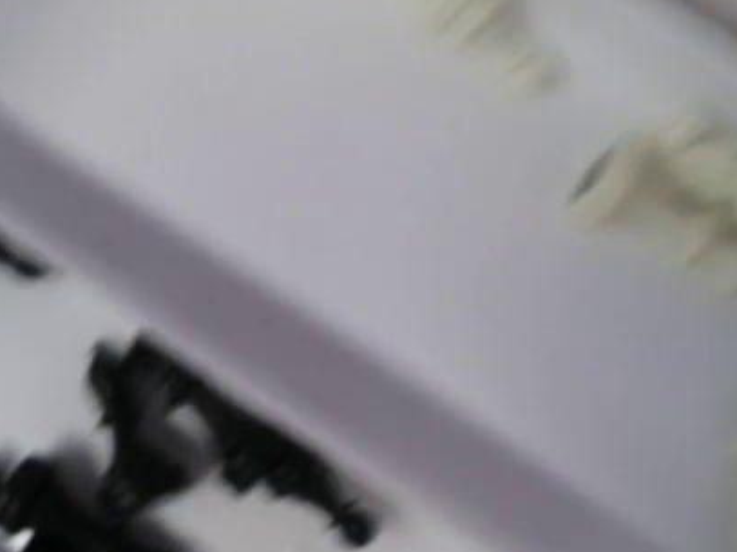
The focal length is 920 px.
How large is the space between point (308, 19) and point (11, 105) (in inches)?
2.80

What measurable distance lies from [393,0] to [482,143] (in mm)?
37

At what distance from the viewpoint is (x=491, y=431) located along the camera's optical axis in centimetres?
19.1

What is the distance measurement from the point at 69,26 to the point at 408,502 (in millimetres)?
130

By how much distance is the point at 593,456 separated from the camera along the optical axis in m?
0.190

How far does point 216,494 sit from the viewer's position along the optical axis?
0.191 metres

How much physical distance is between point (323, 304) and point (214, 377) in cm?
2.8

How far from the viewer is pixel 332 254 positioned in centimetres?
19.5

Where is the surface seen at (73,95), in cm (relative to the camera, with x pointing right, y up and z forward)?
(-6.7, 4.1, 20.1)

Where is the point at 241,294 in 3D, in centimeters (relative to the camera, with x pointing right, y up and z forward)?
(-2.7, -0.4, 19.3)

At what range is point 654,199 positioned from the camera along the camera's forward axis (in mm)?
191

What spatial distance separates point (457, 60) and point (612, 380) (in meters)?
0.075

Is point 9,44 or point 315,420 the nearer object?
point 315,420

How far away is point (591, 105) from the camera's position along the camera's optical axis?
0.194 metres

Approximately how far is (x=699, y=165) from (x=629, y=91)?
0.071ft

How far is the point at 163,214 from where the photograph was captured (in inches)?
7.74

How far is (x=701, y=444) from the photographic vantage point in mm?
189

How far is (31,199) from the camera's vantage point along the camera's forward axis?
197 millimetres

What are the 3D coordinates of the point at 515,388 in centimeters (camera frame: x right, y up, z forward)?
(3.1, -2.3, 19.1)
